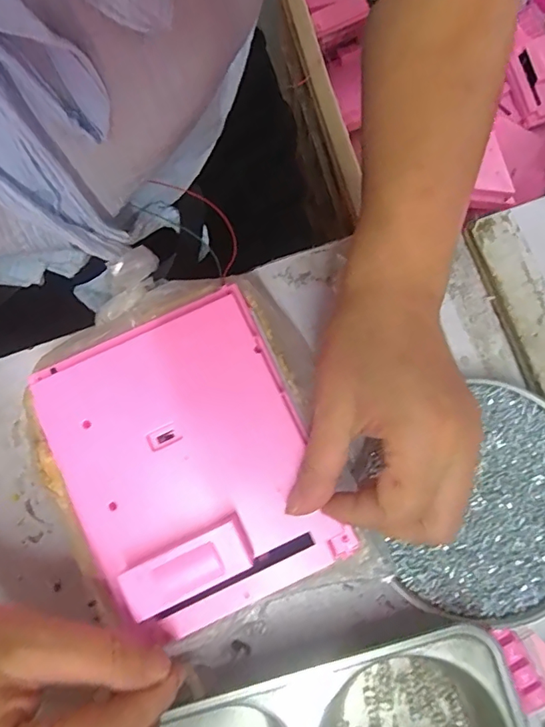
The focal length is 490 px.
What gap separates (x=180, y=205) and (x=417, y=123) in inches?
7.45

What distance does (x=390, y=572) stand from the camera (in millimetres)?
271

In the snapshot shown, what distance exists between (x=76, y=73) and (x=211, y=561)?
228 millimetres

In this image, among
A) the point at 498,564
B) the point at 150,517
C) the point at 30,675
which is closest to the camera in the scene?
the point at 30,675

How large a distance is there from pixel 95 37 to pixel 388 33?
0.510ft

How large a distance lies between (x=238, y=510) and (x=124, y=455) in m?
0.066

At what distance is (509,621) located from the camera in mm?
272

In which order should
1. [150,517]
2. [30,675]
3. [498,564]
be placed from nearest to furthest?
[30,675] → [150,517] → [498,564]

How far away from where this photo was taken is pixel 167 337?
0.264 meters

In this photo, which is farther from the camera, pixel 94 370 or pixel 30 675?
pixel 94 370

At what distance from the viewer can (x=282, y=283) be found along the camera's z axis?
0.327m

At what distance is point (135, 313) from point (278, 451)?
0.120m

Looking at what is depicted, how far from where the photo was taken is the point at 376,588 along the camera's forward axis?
29.5cm

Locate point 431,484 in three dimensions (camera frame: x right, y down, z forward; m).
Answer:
(0.065, 0.050, 0.200)

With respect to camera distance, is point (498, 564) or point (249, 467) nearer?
point (249, 467)

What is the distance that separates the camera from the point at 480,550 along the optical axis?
286 millimetres

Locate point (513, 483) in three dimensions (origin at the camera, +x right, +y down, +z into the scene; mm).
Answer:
(143, 71, 289)

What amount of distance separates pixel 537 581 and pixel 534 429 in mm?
86

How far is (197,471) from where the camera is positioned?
0.252m

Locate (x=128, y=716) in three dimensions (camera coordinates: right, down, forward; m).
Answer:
(-0.059, 0.143, 0.197)

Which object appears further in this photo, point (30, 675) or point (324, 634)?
point (324, 634)

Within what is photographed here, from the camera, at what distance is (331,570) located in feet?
0.879

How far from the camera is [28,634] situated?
19.5cm
